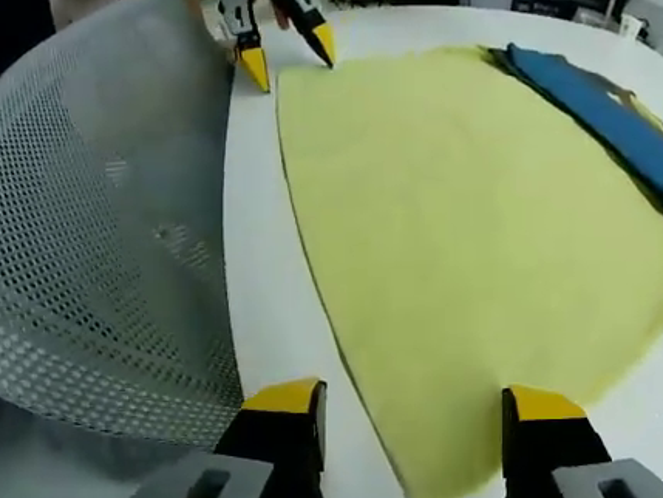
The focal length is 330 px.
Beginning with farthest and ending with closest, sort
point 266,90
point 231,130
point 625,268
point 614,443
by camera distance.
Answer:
point 266,90, point 231,130, point 625,268, point 614,443

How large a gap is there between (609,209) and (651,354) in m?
0.106

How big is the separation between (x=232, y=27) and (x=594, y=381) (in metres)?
0.398

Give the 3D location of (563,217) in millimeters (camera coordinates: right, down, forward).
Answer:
(138, -19, 161)

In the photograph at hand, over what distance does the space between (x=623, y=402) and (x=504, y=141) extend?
0.195 m

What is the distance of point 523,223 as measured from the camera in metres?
0.162

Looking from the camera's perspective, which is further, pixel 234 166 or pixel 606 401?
pixel 234 166

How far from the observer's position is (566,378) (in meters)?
0.108

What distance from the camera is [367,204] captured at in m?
0.184

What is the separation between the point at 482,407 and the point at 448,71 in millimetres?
313

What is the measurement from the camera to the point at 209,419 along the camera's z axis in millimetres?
114

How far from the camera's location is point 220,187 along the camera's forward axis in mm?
226

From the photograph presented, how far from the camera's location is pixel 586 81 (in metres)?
0.271

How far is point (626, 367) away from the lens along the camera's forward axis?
101 mm

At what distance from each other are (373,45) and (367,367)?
1.240ft

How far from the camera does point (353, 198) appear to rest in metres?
0.189

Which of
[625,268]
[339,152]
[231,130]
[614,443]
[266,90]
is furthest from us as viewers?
[266,90]

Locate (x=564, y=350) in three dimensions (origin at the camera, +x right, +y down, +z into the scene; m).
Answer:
(0.103, 0.049, 0.116)

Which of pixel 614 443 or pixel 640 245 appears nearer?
pixel 614 443

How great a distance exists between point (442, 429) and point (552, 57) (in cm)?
44.7

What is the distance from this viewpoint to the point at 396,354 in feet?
0.431

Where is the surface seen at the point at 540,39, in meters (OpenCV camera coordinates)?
(0.332, -0.363, 0.387)
